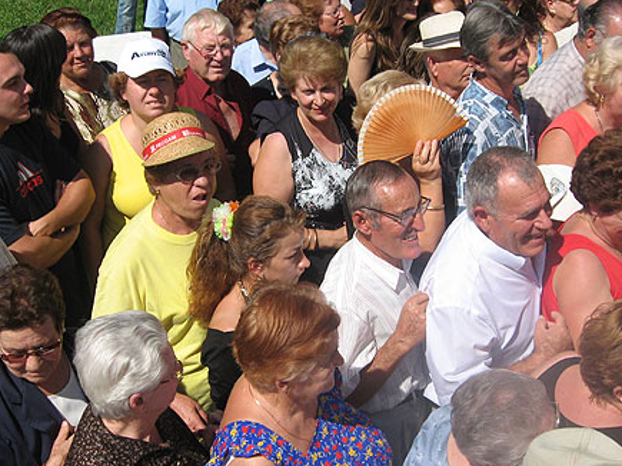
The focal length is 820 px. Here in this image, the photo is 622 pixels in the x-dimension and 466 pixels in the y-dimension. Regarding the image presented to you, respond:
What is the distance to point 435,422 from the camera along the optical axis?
286 centimetres

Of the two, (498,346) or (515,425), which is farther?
(498,346)

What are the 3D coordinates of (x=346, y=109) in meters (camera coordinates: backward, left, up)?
(-4.62, -0.20, 0.70)

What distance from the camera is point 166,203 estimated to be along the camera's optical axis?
3.59 meters

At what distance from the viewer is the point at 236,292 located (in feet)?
10.9

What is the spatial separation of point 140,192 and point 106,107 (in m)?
1.03

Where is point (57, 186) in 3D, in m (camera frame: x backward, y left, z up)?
(-3.99, 1.23, 0.23)

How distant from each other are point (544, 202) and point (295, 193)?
1437 mm

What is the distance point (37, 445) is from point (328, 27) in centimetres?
370

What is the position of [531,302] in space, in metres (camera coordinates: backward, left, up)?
(-3.36, -0.91, -0.28)

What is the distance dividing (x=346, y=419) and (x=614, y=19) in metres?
3.49

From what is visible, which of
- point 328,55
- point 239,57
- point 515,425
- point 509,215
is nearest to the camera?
point 515,425

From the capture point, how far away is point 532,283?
11.0 feet

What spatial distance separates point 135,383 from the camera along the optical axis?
8.62 feet

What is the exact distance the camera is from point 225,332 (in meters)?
3.24

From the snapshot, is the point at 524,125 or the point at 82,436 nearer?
the point at 82,436

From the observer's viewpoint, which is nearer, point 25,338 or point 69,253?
point 25,338

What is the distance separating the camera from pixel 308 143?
4.23 meters

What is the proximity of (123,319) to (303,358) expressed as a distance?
642mm

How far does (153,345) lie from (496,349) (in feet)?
4.49

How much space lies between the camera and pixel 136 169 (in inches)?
163

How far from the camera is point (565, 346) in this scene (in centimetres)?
318

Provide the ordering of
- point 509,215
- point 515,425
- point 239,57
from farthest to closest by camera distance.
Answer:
1. point 239,57
2. point 509,215
3. point 515,425
